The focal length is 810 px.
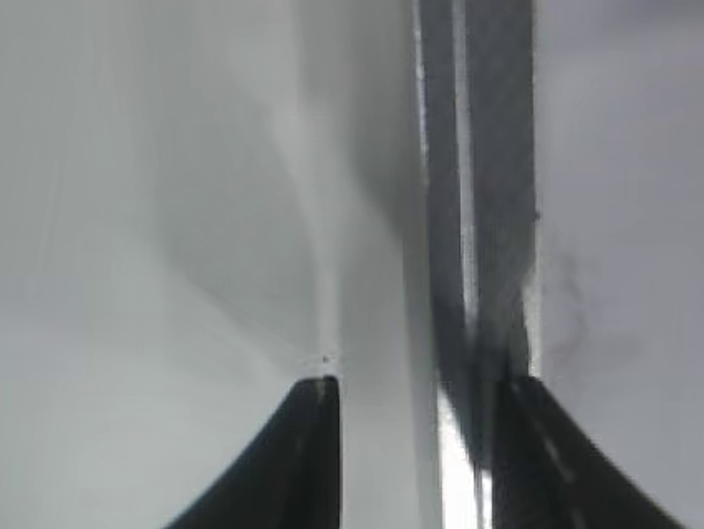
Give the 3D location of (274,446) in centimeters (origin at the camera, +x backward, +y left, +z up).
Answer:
(-9.6, 0.9, -2.1)

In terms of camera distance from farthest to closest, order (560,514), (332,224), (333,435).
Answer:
(332,224), (333,435), (560,514)

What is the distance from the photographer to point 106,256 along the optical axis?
0.129 meters

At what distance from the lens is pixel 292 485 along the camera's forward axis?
88mm

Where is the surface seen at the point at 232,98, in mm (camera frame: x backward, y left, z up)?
(-120, 17, 24)

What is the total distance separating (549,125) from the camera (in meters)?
0.119

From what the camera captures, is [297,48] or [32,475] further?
[32,475]

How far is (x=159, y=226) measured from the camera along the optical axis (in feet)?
0.417

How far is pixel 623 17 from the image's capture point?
0.113m

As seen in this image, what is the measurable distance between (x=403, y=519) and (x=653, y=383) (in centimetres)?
4.9

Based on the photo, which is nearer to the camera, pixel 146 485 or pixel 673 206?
pixel 673 206

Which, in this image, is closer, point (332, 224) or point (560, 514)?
point (560, 514)

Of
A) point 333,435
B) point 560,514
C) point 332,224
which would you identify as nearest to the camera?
point 560,514

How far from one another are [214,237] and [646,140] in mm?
67

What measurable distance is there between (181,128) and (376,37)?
3.2cm

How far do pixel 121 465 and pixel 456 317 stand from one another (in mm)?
62

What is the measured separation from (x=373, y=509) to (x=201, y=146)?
69 millimetres

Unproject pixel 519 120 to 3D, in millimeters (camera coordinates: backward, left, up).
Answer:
(-115, -24, 21)

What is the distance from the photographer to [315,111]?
0.394ft

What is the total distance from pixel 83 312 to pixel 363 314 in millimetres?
44

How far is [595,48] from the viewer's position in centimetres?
11.4

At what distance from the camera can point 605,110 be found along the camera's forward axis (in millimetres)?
117

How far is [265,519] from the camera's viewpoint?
8.2 cm
